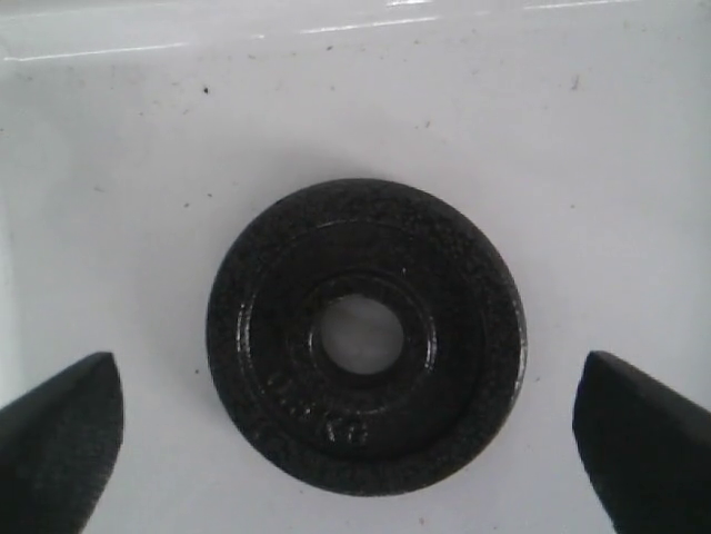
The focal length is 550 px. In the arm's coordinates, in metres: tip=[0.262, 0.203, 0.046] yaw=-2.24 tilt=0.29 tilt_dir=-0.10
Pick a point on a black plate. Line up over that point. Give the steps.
Black plate: pixel (366, 335)
Going straight down, the gripper lands at: (375, 328)
Gap right in the picture ≈ -0.003 m
Gap up in the picture ≈ -0.002 m
Picture right, in the arm's axes = (cos(yaw), sin(yaw)) = (cos(-2.24), sin(-2.24)) = (-0.620, -0.784)
Picture up, in the arm's axes = (-sin(yaw), cos(yaw)) = (0.784, -0.620)
Move = gap right * picture right + gap up * picture up = -0.003 * (-0.620, -0.784) + (-0.002) * (0.784, -0.620) = (0.000, 0.004) m
Goal = tip + move = (0.262, 0.203) + (0.000, 0.004) = (0.262, 0.207) m
Distance to move = sqrt(0.000^2 + 0.004^2) = 0.004 m
Lined up before the move (within 0.02 m)? 0.004 < 0.02, so yes
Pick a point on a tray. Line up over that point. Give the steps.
Tray: pixel (556, 111)
Going straight down, the gripper lands at: (375, 328)
Gap right in the picture ≈ 0.050 m
Gap up in the picture ≈ 0.066 m
Picture right, in the arm's axes = (cos(yaw), sin(yaw)) = (cos(-2.24), sin(-2.24)) = (-0.620, -0.784)
Picture up, in the arm's axes = (-sin(yaw), cos(yaw)) = (0.784, -0.620)
Move = gap right * picture right + gap up * picture up = 0.050 * (-0.620, -0.784) + 0.066 * (0.784, -0.620) = (0.021, -0.080) m
Goal = tip + move = (0.262, 0.203) + (0.021, -0.080) = (0.283, 0.123) m
Distance to move = sqrt(0.021^2 + (-0.080)^2) = 0.083 m
Lined up before the move (within 0.02 m)? 0.083 >= 0.02, so no
